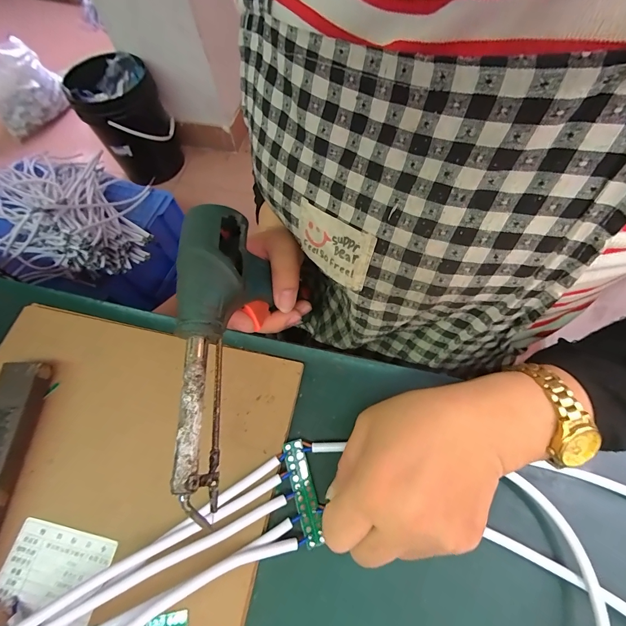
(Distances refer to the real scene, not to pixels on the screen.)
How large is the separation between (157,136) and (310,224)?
1523 mm

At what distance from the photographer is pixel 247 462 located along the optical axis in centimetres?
22.5

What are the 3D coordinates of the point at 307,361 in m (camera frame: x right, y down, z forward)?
(-0.005, 0.039, 0.261)

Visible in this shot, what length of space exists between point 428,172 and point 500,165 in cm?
3.0

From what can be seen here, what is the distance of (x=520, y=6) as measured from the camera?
116mm

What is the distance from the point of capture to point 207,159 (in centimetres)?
160.9

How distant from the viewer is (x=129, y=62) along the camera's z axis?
125.7 centimetres

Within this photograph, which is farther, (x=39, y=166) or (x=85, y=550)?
(x=39, y=166)

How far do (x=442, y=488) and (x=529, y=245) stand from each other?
0.409ft

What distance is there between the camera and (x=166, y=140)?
1.443 metres

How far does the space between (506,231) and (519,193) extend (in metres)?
0.017

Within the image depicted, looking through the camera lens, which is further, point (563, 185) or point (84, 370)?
point (84, 370)

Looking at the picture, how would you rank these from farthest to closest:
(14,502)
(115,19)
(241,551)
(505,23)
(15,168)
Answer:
(115,19) > (15,168) > (14,502) > (241,551) > (505,23)

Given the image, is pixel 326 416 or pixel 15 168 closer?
pixel 326 416

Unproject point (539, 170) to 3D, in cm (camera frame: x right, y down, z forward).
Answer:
(9.1, -5.7, 12.9)

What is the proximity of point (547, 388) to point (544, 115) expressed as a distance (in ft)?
0.471

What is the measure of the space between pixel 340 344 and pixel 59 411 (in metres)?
0.227

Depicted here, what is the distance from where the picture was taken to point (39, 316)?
0.284 meters

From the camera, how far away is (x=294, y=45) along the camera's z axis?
0.174 meters

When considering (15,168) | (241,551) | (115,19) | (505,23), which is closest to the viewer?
(505,23)

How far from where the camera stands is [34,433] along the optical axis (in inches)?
9.52

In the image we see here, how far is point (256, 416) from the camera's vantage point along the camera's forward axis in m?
0.240

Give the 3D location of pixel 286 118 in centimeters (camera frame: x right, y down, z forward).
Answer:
(-1.6, -11.9, 19.7)
